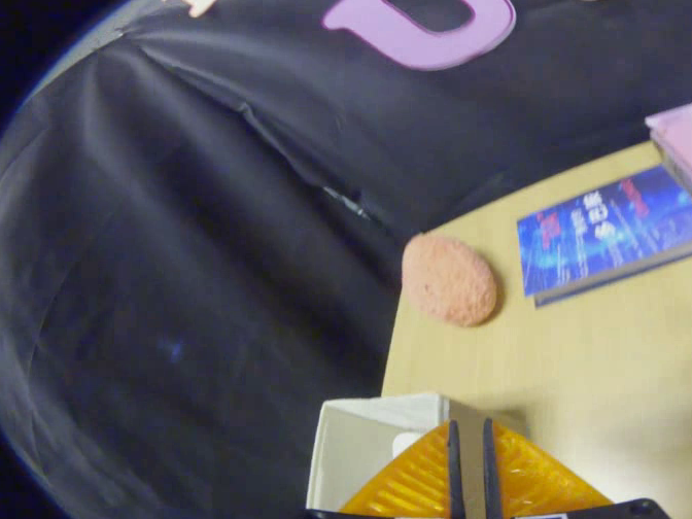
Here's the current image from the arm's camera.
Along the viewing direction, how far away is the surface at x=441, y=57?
About 0.542m

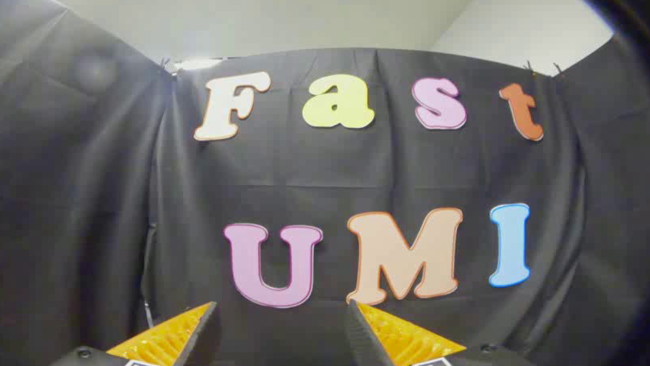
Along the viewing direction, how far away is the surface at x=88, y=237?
About 0.590m

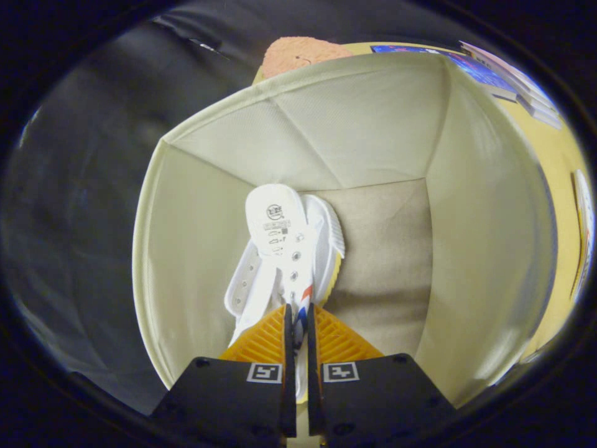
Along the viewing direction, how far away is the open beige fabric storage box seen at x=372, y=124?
About 0.119m

